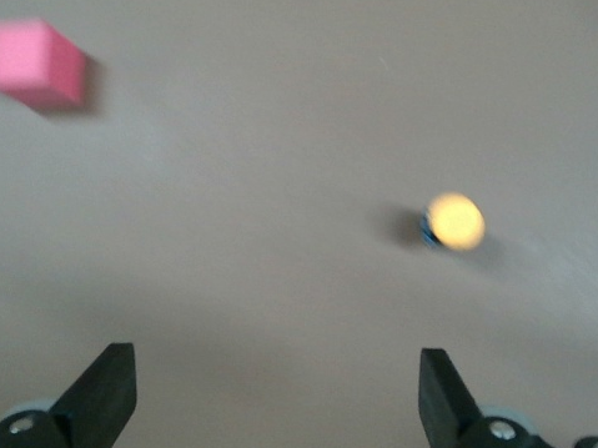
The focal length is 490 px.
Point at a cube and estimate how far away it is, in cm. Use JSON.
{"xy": [34, 64], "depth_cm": 44.9}
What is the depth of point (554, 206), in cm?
43.1
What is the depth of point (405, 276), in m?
0.44
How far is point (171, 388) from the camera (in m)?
0.44
